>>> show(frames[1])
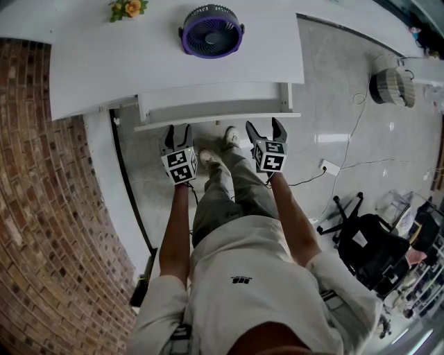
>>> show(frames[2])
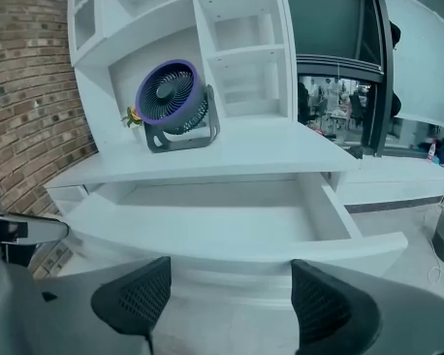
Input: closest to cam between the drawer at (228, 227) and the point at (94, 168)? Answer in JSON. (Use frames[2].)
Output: {"estimate": "drawer at (228, 227)"}
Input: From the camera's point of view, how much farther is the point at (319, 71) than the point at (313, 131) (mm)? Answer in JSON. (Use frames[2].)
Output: {"estimate_mm": 461}
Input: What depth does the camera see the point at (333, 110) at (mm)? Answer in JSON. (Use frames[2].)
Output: {"estimate_mm": 1006}
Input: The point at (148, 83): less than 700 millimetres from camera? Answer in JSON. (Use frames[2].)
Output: {"estimate": true}
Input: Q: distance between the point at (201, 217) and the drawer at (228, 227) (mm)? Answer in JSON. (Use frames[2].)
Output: {"estimate_mm": 53}
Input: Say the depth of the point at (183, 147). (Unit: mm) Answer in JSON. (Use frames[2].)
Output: {"estimate_mm": 320}
